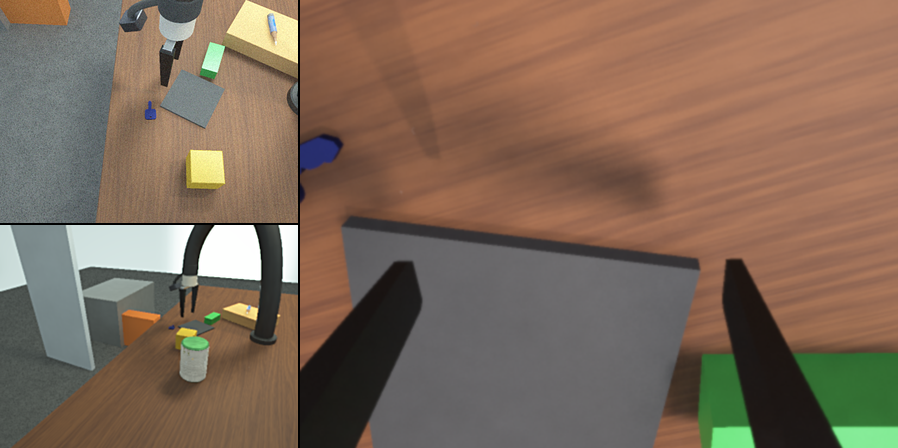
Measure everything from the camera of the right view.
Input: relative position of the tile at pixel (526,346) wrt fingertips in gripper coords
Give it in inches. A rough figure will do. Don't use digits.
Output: one inch to the left, two inches down and one inch forward
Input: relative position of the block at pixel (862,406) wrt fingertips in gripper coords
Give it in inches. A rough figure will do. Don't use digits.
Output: three inches to the right, two inches down and zero inches forward
